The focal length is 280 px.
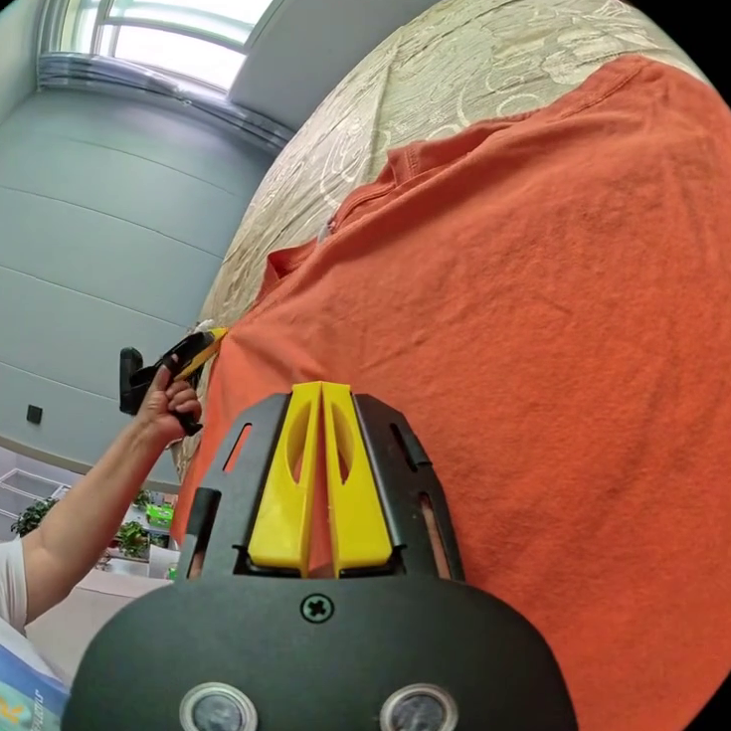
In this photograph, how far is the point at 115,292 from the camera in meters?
1.604

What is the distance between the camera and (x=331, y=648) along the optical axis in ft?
0.109

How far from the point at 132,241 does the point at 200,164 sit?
1.077 metres

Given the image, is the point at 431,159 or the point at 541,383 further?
the point at 431,159

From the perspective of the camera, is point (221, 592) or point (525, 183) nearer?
point (221, 592)

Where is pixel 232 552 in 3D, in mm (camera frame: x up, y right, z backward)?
(-44, -31, -52)

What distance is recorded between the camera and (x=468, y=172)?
0.183 m

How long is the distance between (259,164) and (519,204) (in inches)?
132.18

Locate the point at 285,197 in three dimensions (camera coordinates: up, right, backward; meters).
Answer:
(0.501, -0.216, -0.727)

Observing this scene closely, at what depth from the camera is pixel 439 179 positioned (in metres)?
0.199

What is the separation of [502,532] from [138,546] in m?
4.734

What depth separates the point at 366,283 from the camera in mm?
244

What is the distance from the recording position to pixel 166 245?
1889 millimetres

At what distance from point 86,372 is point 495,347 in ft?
8.185

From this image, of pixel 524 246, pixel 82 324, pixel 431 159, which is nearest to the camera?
pixel 524 246

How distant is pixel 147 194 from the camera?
1.759m

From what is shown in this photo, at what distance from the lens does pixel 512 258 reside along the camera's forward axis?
0.482ft

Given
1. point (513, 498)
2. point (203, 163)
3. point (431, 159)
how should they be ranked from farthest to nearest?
point (203, 163), point (431, 159), point (513, 498)

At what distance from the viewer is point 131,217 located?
5.496ft

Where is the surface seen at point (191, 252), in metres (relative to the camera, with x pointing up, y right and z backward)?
(1.039, -1.470, -2.038)

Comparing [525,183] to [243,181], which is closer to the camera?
[525,183]

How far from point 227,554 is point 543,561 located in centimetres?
11.4

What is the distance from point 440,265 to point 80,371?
97.42 inches
